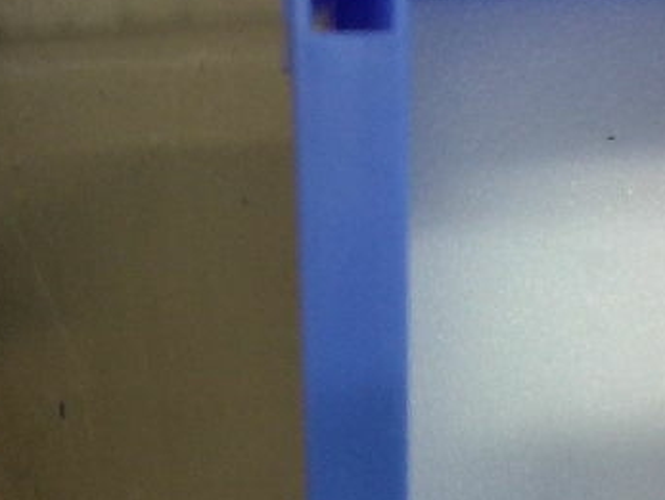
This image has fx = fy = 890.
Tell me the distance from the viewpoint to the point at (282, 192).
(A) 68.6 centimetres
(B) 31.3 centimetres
(B)
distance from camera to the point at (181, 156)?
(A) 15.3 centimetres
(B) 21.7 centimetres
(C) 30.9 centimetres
(C)
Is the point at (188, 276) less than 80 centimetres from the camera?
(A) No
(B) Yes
(B)
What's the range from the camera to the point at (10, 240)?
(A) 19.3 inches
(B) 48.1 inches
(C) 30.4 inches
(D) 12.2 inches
(D)
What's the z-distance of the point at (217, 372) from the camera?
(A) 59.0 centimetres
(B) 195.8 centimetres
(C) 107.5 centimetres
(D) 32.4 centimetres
(D)
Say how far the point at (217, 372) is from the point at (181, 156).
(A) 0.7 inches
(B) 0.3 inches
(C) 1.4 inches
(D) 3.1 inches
(D)
